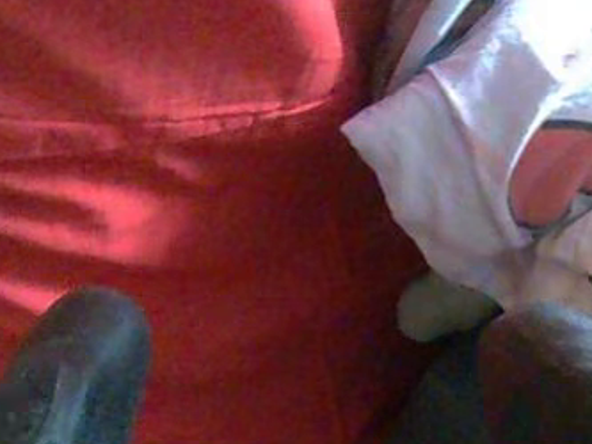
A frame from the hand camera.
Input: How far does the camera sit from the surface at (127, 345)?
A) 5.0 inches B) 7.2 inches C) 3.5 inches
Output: C
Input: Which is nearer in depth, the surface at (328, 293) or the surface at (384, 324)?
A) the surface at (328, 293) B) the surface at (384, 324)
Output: A
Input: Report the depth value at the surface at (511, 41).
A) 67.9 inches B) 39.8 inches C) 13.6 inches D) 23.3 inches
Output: C
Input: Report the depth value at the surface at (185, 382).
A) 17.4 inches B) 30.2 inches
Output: A
